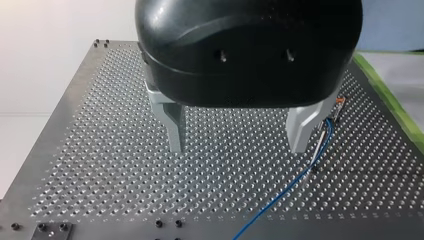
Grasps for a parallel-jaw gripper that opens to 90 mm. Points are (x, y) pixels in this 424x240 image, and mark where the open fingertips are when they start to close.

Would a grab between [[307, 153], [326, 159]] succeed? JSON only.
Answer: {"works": true}

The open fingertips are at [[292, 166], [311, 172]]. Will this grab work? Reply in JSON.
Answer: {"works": false, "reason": "off_balance"}

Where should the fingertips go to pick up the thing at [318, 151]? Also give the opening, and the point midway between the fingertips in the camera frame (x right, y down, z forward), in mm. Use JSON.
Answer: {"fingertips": [[307, 154], [324, 160]], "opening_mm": 33, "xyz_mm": [197, 55, 596]}

